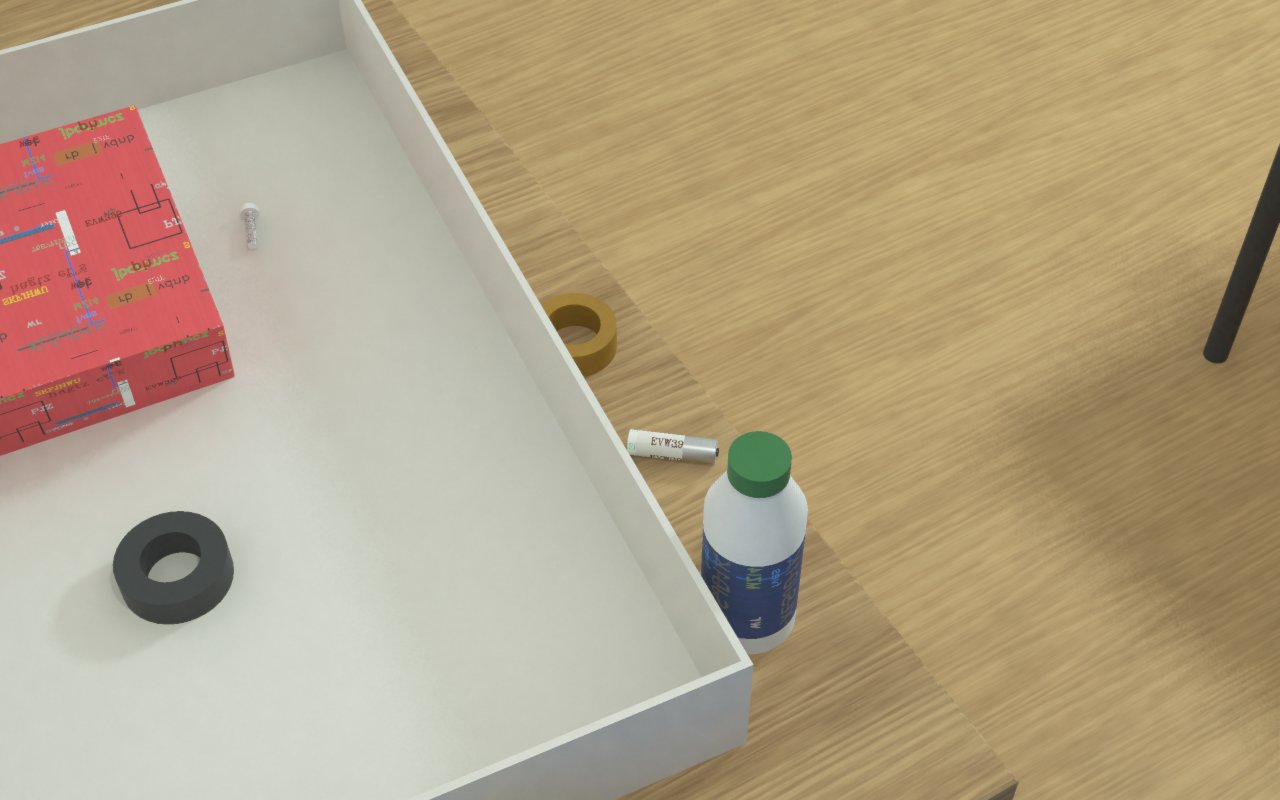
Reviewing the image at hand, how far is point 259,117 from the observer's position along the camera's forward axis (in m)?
1.177

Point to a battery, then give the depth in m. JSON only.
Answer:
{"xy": [672, 447], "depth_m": 0.985}

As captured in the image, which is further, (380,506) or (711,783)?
(380,506)

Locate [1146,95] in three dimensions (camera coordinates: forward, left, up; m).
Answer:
(2.315, -0.666, 0.400)

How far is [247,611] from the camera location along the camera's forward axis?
3.045 ft

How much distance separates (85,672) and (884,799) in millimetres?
411

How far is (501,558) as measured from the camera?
0.949m

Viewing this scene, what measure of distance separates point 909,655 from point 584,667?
6.63 inches

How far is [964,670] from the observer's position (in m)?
1.760

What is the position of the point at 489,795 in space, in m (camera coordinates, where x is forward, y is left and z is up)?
(0.802, 0.069, -0.180)

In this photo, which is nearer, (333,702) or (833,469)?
(333,702)

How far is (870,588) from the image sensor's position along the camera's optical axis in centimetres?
182.3

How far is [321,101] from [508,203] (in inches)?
6.38

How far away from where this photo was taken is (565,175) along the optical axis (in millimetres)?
2221

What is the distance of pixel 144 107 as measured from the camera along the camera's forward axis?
3.884 feet

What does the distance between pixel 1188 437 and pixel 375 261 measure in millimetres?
1160

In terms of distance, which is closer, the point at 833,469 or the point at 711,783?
the point at 711,783

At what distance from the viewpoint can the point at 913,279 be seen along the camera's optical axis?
2104 millimetres
